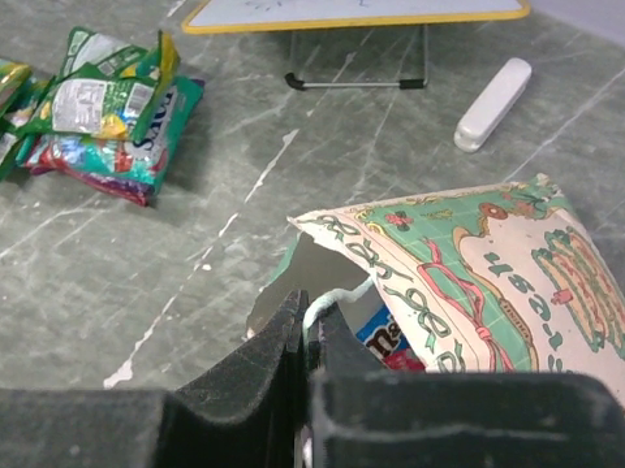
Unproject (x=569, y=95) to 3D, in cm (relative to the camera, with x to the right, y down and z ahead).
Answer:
(27.7, -14.9, 53.9)

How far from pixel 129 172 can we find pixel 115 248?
8.7 cm

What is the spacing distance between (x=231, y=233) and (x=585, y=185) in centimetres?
36.1

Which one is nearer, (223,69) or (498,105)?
(498,105)

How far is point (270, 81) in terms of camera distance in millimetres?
580

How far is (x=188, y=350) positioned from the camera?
0.488m

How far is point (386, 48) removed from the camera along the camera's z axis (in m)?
0.580

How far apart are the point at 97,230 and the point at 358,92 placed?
12.40 inches

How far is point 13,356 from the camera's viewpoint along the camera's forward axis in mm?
503

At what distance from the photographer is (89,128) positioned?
1.593ft

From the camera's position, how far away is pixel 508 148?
524mm

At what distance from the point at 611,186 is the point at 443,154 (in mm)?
170

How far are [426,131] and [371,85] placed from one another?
0.270ft

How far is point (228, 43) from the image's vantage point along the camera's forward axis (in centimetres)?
60.3

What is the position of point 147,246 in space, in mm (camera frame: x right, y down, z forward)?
(-167, 13, 528)

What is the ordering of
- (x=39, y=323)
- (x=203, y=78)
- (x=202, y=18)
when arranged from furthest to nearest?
(x=203, y=78) → (x=39, y=323) → (x=202, y=18)

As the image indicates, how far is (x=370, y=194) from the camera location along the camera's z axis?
523 millimetres

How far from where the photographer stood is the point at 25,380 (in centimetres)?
49.4

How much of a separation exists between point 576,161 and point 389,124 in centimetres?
19.5

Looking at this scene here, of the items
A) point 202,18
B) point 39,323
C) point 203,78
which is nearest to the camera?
point 202,18

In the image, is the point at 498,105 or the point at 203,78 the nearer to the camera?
the point at 498,105

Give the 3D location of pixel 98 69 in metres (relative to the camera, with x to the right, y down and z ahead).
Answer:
(-0.207, -0.159, 0.503)
